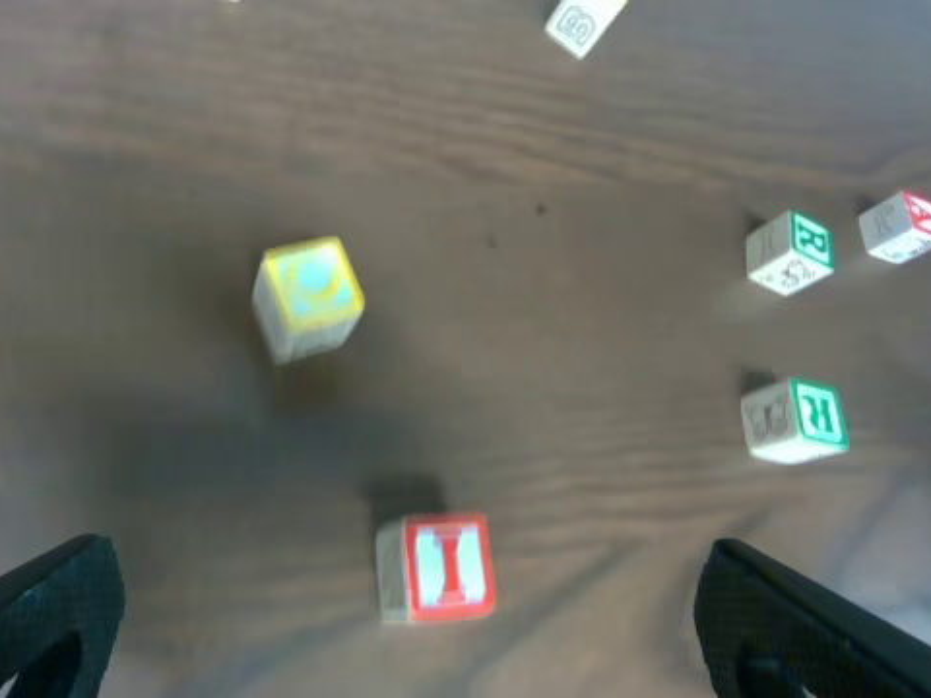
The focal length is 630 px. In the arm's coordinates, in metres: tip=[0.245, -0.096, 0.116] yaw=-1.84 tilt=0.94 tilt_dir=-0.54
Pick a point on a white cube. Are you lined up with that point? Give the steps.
White cube: pixel (900, 223)
Spot straight below the gripper: (260, 606)
Error right in the picture ≈ 0.358 m
Error up in the picture ≈ 0.223 m
Picture right, in the arm's axes = (cos(yaw), sin(yaw)) = (cos(-1.84), sin(-1.84)) = (-0.266, -0.964)
Picture up, in the arm's axes = (-sin(yaw), cos(yaw)) = (0.964, -0.266)
Move = error right * picture right + error up * picture up = 0.358 * (-0.266, -0.964) + 0.223 * (0.964, -0.266) = (0.120, -0.404) m
Target = tip + move = (0.245, -0.096) + (0.120, -0.404) = (0.365, -0.500) m
Length of the move = sqrt(0.120^2 + (-0.404)^2) = 0.421 m
Lined up (within 0.02 m)? 0.421 >= 0.02, so no
